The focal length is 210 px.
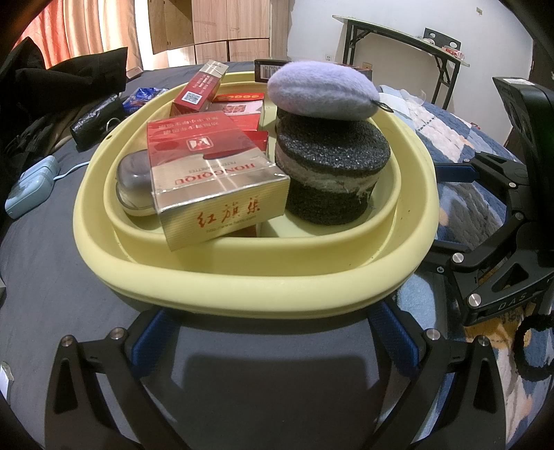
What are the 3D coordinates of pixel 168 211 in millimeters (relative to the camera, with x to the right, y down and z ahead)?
(-35, -6, 64)

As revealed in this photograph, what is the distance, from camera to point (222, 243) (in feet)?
0.27

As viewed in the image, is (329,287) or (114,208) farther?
(114,208)

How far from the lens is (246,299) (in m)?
0.07

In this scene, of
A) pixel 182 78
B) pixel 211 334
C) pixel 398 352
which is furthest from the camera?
pixel 182 78

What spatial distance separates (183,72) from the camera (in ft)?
0.97

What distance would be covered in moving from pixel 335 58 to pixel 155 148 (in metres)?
1.94

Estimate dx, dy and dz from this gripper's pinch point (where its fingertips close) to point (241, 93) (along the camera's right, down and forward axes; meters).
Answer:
(-0.035, -0.176, 0.056)

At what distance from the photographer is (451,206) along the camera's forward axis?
134 mm

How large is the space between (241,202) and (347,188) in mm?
51

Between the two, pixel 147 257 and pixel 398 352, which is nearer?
pixel 398 352

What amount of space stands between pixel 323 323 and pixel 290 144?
8.8cm

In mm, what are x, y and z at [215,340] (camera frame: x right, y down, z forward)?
(-29, 55, 91)

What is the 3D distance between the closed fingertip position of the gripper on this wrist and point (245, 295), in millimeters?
65

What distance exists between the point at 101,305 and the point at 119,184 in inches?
3.05

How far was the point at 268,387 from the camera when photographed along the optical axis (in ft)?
0.26

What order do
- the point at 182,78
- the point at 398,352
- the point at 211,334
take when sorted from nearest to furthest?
1. the point at 398,352
2. the point at 211,334
3. the point at 182,78

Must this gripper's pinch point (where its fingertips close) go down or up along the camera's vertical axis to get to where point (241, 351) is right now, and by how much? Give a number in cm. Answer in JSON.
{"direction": "down", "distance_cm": 2.4}

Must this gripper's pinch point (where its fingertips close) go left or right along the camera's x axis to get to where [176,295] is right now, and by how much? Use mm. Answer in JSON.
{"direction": "left", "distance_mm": 35}

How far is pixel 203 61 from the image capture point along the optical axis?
129.7 centimetres

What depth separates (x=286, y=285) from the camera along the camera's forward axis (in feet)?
0.23

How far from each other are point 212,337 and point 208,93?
17.3cm

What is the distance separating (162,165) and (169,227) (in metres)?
0.03

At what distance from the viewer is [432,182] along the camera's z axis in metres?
0.10

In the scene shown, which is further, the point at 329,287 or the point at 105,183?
the point at 105,183

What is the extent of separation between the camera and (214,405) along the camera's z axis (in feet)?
0.24

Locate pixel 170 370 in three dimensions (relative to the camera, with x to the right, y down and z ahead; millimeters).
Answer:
(-53, 72, 80)
